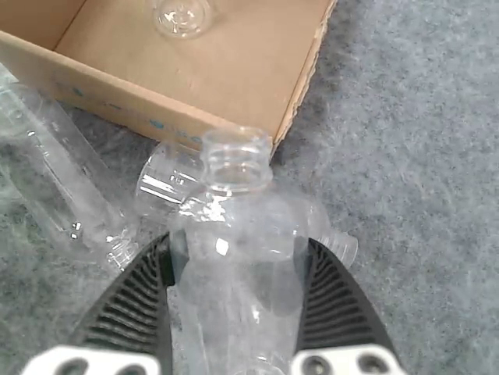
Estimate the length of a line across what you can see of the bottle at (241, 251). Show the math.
Physical size ≈ 4.6 cm
Edges: (171, 251), (306, 251)
Size in the image = 306 − 171 = 135 px
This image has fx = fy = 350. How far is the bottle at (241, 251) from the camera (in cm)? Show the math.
Distance = focal length × physical size / size in the image = 350 × 4.6 / 135 = 11.9 cm
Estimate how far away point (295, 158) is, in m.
0.21
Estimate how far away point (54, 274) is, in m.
0.19
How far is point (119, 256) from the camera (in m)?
0.19
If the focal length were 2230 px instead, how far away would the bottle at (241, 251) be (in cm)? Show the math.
Distance = focal length × physical size / size in the image = 2230 × 4.6 / 135 = 76.0 cm
